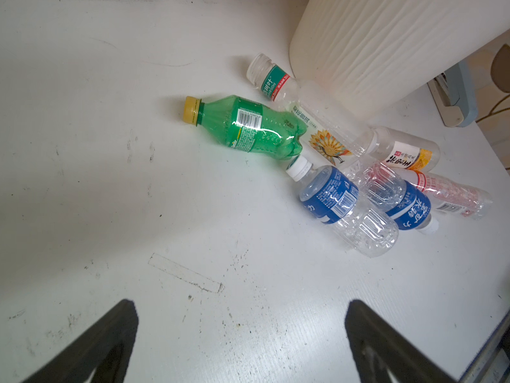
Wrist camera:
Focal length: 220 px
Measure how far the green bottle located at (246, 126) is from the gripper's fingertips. It's 20.6 centimetres.
